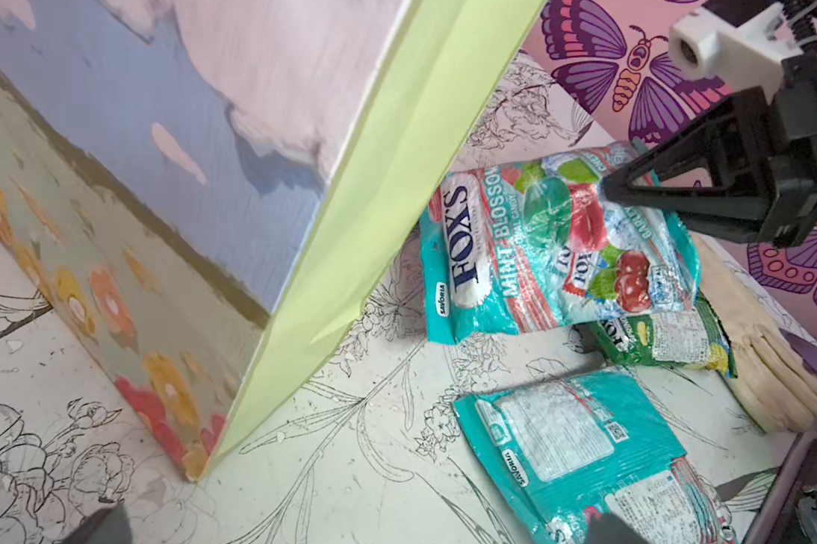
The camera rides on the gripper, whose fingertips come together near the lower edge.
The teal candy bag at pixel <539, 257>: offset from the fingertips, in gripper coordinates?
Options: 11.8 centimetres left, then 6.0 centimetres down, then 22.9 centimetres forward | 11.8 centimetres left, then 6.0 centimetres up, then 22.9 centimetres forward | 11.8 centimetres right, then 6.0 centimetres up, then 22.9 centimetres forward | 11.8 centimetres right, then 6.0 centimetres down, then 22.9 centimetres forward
11.8 centimetres right, then 6.0 centimetres down, then 22.9 centimetres forward
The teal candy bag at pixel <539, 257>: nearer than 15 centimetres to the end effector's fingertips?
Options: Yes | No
No
